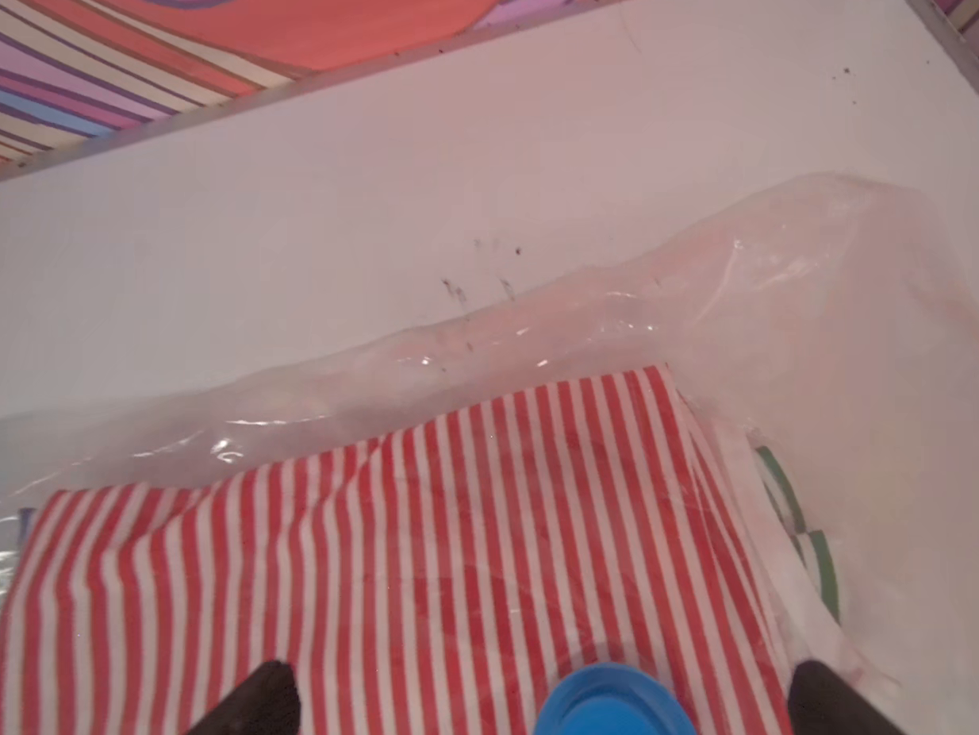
What's the distance between the gripper's fingertips and the vacuum bag at (876, 324)? [meters] A rough figure will do.
0.24

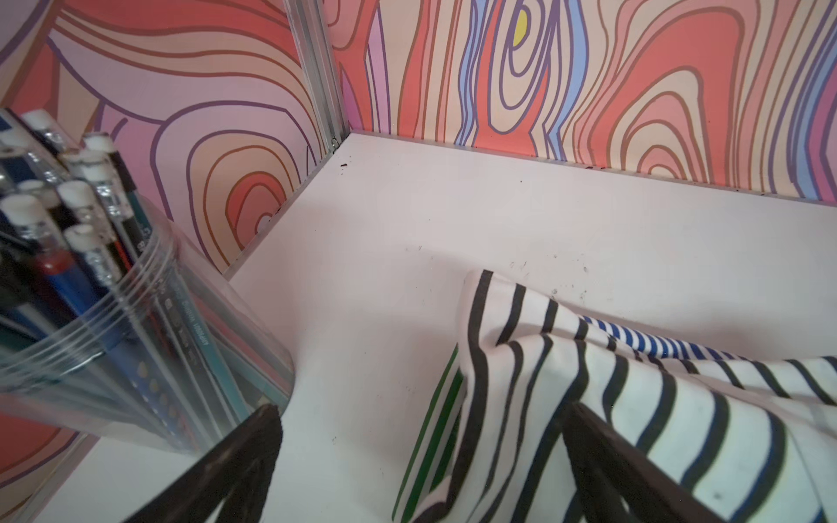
What's the distance between the gripper's fingertips and the fabric at (634, 399)? [meters] A rough figure will do.
0.09

